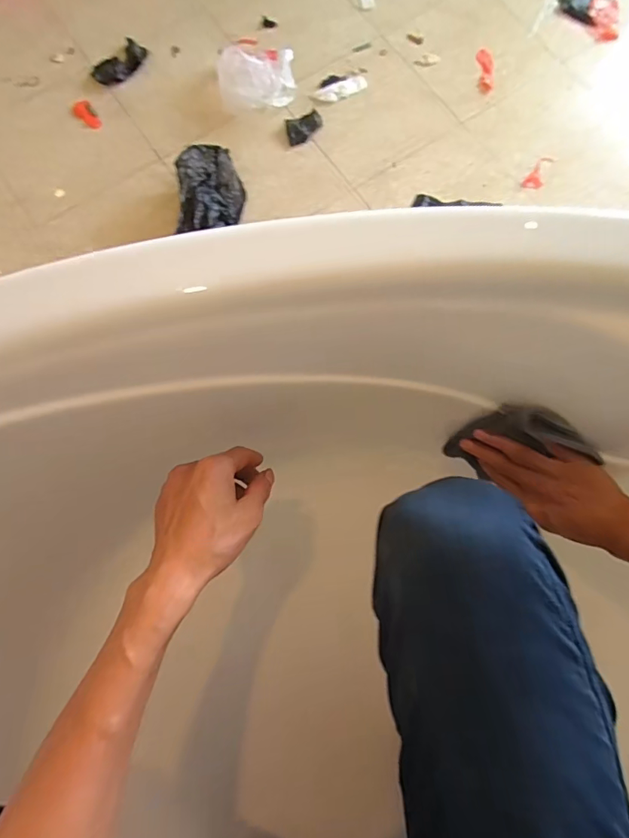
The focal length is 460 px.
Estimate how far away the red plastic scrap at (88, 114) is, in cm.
99.8
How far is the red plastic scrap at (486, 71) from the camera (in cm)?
105.1
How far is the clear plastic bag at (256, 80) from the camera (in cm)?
100.5
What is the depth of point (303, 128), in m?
1.002
